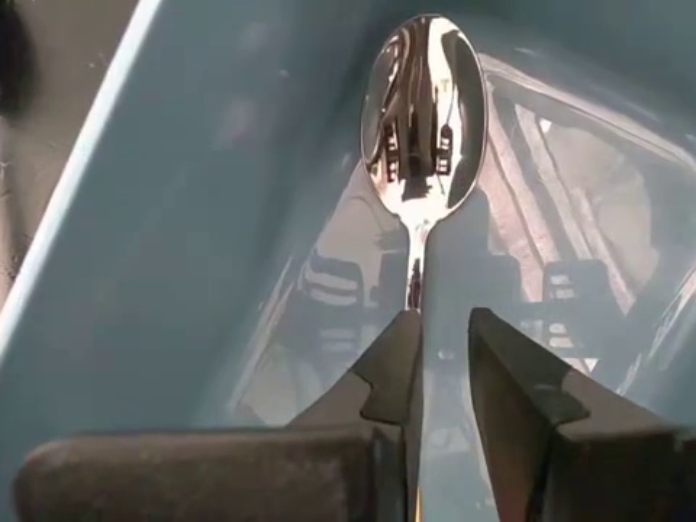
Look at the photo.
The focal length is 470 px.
Estimate the distance between the camera and the spot at pixel (519, 406). Report lengths in cm.
Answer: 7 centimeters
From the viewpoint of this shot, is the shiny silver spoon @ (424, 116) under 6 centimeters away? Return a boolean.
Answer: false
The spot at pixel (524, 273): less than 22 centimeters from camera? Return a boolean.
Answer: true
Let me know the depth of the spot at pixel (545, 282). Report lengths in cm.
Answer: 14 centimeters
What's the camera depth reading for the spot at pixel (263, 345)? Report lengths in cm.
Answer: 15 centimeters
Check whether the distance from the camera to the spot at pixel (321, 144) is below 7 centimeters. Return a boolean.
Answer: false
Which is closer to where the photo was taken from, the spot at pixel (286, 405) or the spot at pixel (550, 370)?
Answer: the spot at pixel (550, 370)
